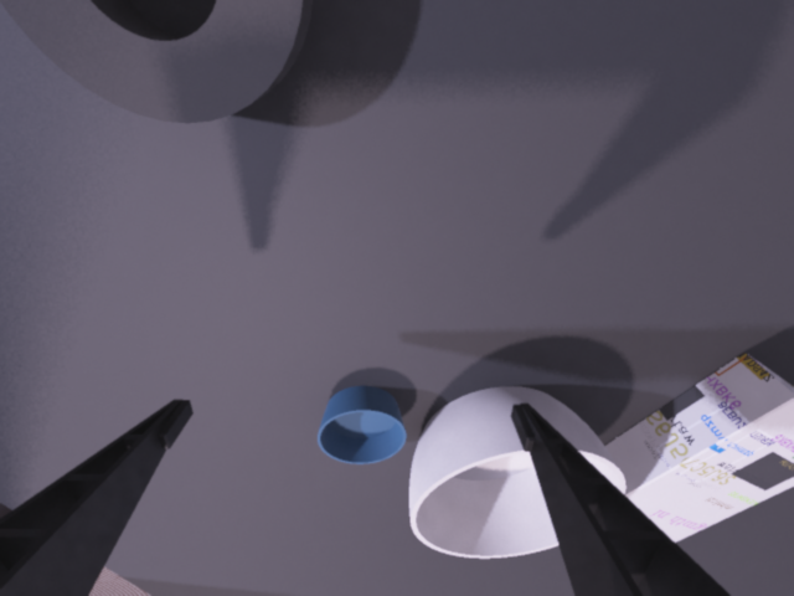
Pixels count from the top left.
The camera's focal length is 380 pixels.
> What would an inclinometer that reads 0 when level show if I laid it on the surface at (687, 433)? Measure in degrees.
approx. 90°
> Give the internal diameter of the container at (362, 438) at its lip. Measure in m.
approx. 0.040 meters
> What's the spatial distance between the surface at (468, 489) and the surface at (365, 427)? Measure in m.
approx. 0.086 meters
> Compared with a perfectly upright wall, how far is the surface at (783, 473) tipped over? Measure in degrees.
approx. 90°
